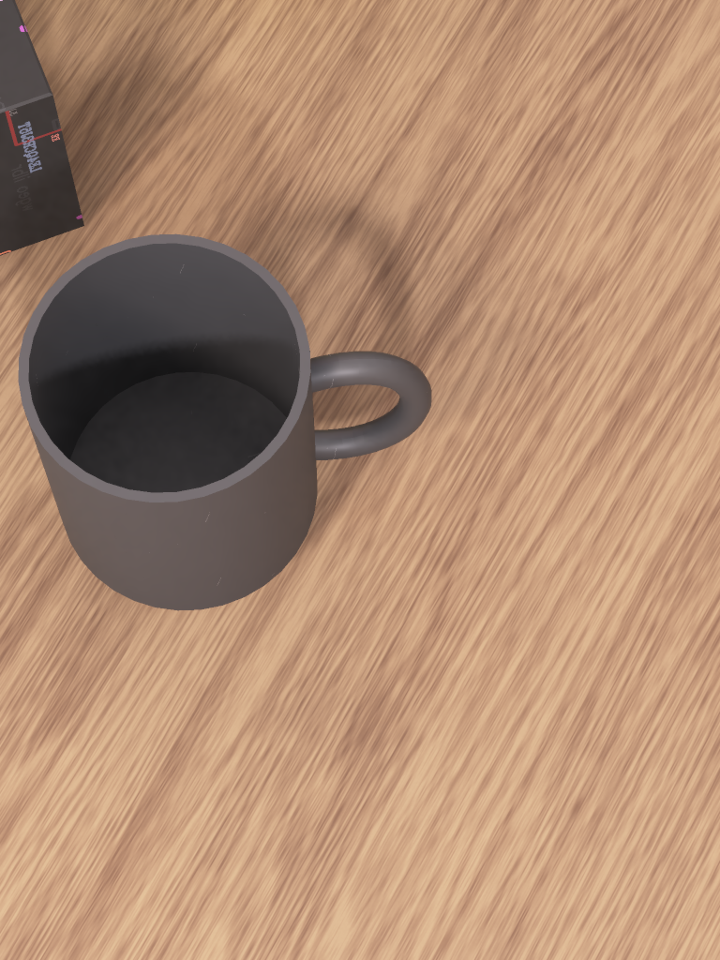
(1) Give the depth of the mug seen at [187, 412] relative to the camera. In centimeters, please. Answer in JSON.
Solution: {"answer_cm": 81.0}
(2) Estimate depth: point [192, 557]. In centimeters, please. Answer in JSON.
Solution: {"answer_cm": 74.2}
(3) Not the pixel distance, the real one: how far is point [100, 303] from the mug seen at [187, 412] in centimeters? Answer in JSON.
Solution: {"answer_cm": 7.3}
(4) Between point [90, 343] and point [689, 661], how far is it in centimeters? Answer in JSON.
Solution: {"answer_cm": 21.4}
